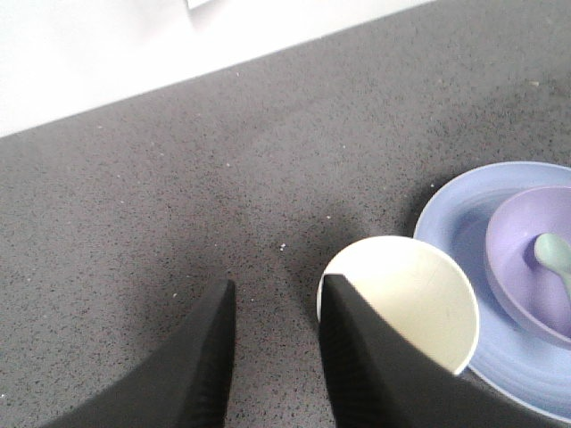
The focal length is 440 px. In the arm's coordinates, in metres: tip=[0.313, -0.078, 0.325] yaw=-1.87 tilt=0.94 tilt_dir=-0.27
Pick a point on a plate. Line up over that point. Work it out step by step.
Plate: at (526, 367)
Spot straight below the gripper: (278, 416)
Error right in the picture ≈ 0.183 m
Error up in the picture ≈ 0.029 m
Picture right, in the arm's axes = (cos(yaw), sin(yaw)) = (cos(-1.87), sin(-1.87)) = (-0.295, -0.956)
Picture up, in the arm's axes = (-sin(yaw), cos(yaw)) = (0.956, -0.295)
Move = error right × picture right + error up × picture up = 0.183 × (-0.295, -0.956) + 0.029 × (0.956, -0.295) = (-0.026, -0.184) m
Goal = tip + move = (0.313, -0.078) + (-0.026, -0.184) = (0.287, -0.262) m
Length of the move = √((-0.026)² + (-0.184)²) = 0.186 m
Already lined up (within 0.02 m)? 0.186 ≥ 0.02, so no
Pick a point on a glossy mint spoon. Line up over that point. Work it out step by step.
Glossy mint spoon: at (551, 250)
Spot straight below the gripper: (278, 416)
Error right in the picture ≈ 0.233 m
Error up in the picture ≈ 0.126 m
Picture right, in the arm's axes = (cos(yaw), sin(yaw)) = (cos(-1.87), sin(-1.87)) = (-0.295, -0.956)
Picture up, in the arm's axes = (-sin(yaw), cos(yaw)) = (0.956, -0.295)
Move = error right × picture right + error up × picture up = 0.233 × (-0.295, -0.956) + 0.126 × (0.956, -0.295) = (0.052, -0.260) m
Goal = tip + move = (0.313, -0.078) + (0.052, -0.260) = (0.365, -0.338) m
Length of the move = √(0.052² + (-0.260)²) = 0.265 m
Already lined up (within 0.02 m)? 0.265 ≥ 0.02, so no
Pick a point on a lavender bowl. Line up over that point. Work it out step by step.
Lavender bowl: at (528, 290)
Spot straight below the gripper: (278, 416)
Error right in the picture ≈ 0.205 m
Error up in the picture ≈ 0.092 m
Picture right, in the arm's axes = (cos(yaw), sin(yaw)) = (cos(-1.87), sin(-1.87)) = (-0.295, -0.956)
Picture up, in the arm's axes = (-sin(yaw), cos(yaw)) = (0.956, -0.295)
Move = error right × picture right + error up × picture up = 0.205 × (-0.295, -0.956) + 0.092 × (0.956, -0.295) = (0.027, -0.223) m
Goal = tip + move = (0.313, -0.078) + (0.027, -0.223) = (0.340, -0.301) m
Length of the move = √(0.027² + (-0.223)²) = 0.225 m
Already lined up (within 0.02 m)? 0.225 ≥ 0.02, so no
